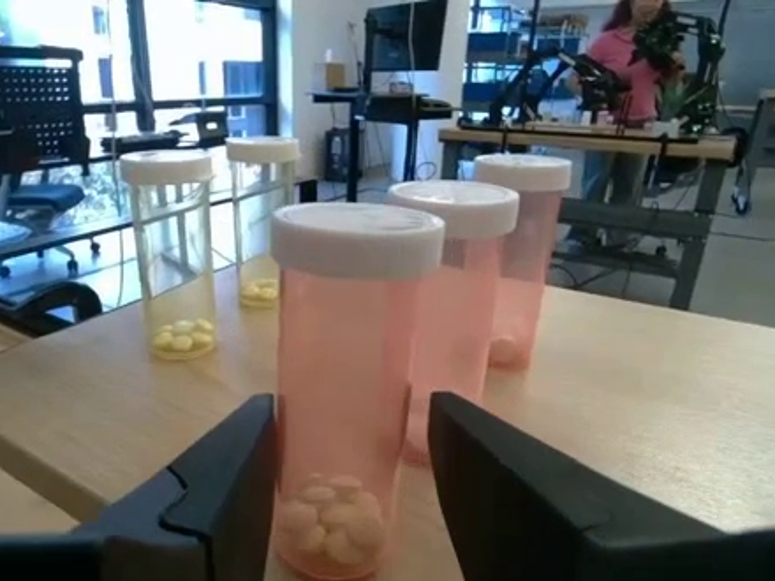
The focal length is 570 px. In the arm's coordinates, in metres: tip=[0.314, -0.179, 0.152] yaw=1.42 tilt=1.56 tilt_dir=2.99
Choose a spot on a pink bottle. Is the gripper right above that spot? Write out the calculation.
Pink bottle: pixel (346, 414)
Spot straight below the gripper: (360, 519)
Offset right in the picture ≈ -0.003 m
Offset up in the picture ≈ -0.018 m (measured in the arm's xy plane; from this camera angle, the point appears above the landing spot)
Picture right, in the arm's axes = (cos(yaw), sin(yaw)) = (cos(1.42), sin(1.42)) = (0.150, 0.989)
Picture up, in the arm's axes = (-sin(yaw), cos(yaw)) = (-0.989, 0.150)
Move = offset right · picture right + offset up · picture up = -0.003 · (0.150, 0.989) + (-0.018) · (-0.989, 0.150) = (0.017, -0.006) m
Goal = tip + move = (0.314, -0.179) + (0.017, -0.006) = (0.331, -0.185) m
Length of the move = √(0.017² + (-0.006)²) = 0.018 m
Lined up (within 0.02 m)? 0.018 < 0.02, so yes
